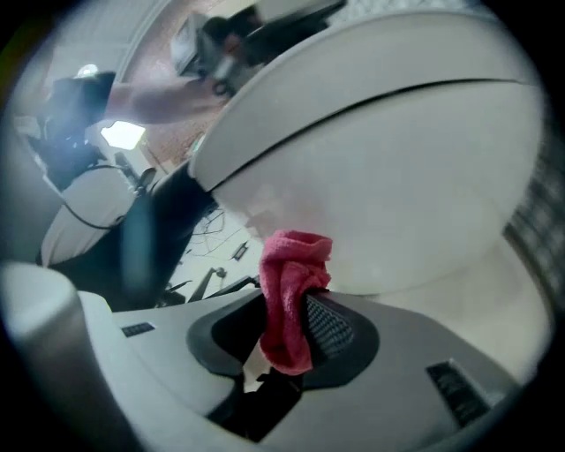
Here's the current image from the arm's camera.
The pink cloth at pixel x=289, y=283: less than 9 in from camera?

Yes.

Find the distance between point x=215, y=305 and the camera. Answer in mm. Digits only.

66

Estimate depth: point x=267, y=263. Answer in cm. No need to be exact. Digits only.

10

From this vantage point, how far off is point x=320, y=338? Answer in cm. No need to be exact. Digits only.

7

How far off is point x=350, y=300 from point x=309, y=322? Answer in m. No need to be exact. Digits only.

0.04

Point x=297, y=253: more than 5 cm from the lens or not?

Yes.

